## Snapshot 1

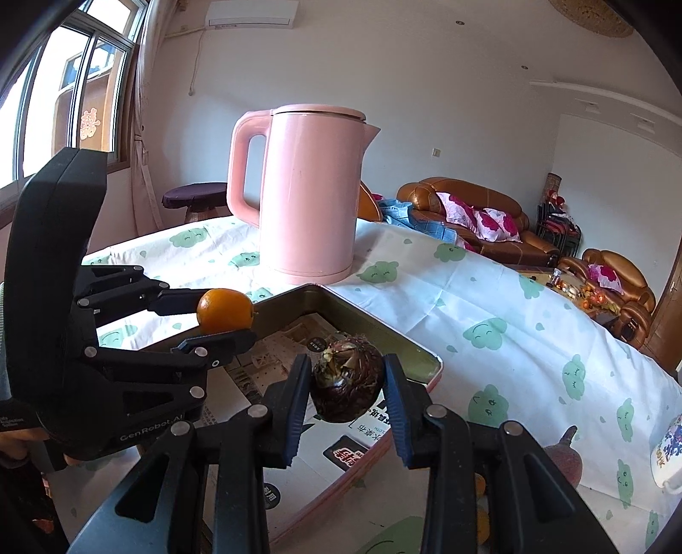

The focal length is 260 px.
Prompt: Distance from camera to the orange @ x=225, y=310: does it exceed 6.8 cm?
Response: Yes.

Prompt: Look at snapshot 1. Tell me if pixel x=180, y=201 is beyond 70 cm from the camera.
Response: Yes.

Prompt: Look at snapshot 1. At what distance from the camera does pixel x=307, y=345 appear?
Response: 24.3 cm.

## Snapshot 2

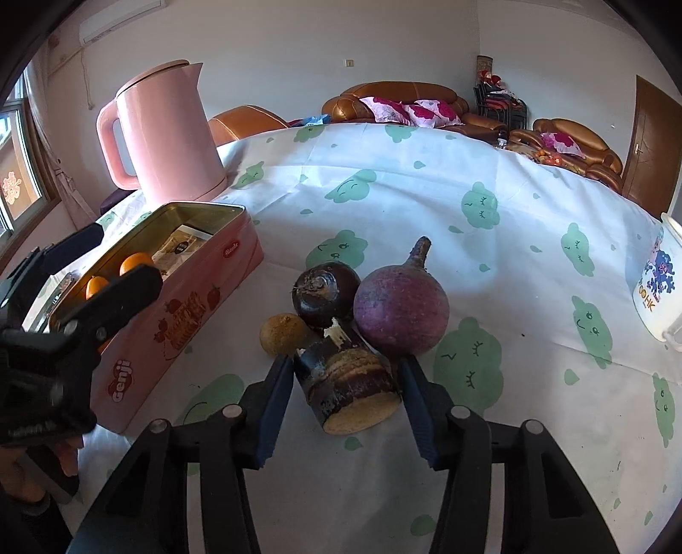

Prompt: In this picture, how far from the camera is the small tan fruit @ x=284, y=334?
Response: 13.6 cm.

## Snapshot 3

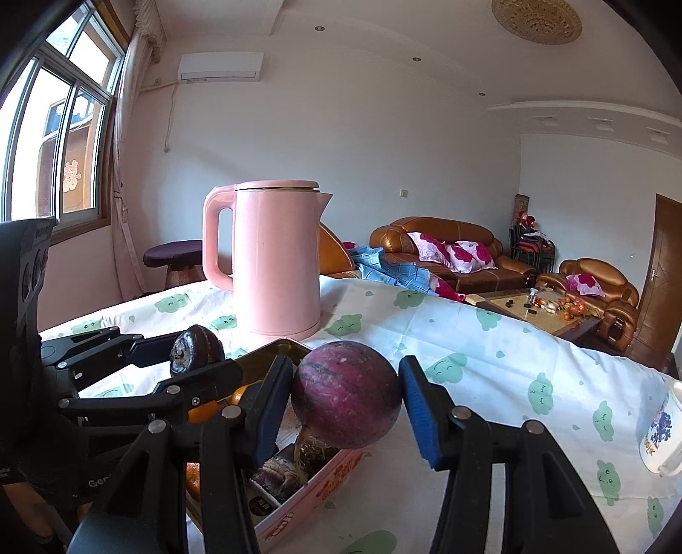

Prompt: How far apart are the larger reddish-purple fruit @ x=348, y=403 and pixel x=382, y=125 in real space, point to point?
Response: 301.6 cm.

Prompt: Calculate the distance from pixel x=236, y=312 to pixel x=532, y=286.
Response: 353.5 cm.

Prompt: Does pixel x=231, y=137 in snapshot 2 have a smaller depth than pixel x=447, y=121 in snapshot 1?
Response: Yes.

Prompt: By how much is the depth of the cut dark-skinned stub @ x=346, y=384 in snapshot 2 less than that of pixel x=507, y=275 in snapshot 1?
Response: 22.3 cm.

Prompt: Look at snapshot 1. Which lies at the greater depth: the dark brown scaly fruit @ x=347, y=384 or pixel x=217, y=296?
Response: Pixel x=217, y=296.

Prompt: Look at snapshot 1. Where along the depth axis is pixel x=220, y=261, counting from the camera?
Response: 36.2 cm.

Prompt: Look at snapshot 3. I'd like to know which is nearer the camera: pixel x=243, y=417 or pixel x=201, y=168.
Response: Pixel x=243, y=417.

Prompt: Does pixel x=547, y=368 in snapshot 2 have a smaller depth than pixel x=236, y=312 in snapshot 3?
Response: Yes.

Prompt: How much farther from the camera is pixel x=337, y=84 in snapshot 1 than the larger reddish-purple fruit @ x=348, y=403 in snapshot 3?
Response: 174.2 cm.

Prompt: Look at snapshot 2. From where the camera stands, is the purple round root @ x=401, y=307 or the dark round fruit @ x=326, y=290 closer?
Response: The purple round root.

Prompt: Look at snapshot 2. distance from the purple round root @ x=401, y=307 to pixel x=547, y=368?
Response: 10.7 cm.

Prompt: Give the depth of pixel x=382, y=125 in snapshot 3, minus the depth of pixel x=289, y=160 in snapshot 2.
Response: 208.7 cm.

